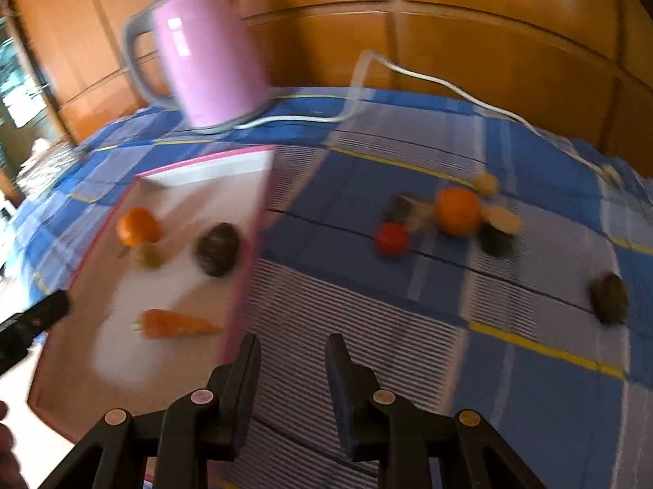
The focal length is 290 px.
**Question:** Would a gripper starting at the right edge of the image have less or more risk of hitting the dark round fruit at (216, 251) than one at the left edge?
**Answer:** Less

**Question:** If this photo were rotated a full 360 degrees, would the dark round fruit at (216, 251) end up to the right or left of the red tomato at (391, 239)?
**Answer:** Left

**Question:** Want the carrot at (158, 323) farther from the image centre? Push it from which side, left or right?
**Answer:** Right

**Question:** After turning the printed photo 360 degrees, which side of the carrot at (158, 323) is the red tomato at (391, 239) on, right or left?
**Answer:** Right

